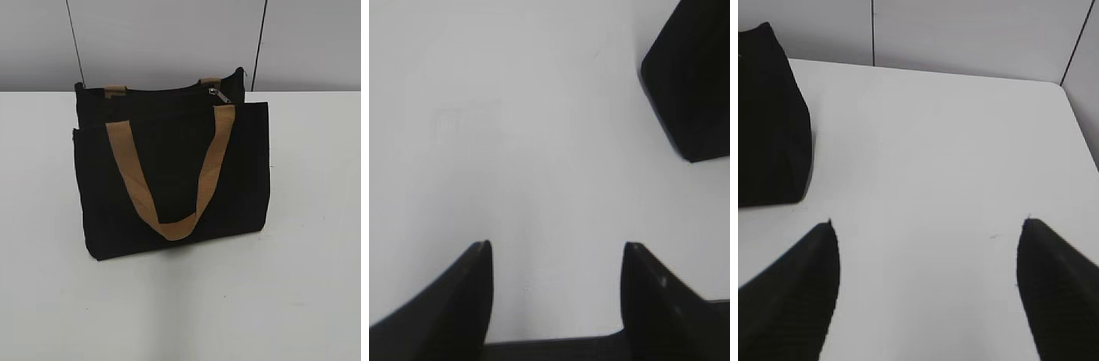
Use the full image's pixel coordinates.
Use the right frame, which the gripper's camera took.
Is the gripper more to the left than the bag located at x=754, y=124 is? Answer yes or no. No
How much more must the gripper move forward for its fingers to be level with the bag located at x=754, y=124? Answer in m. 0.317
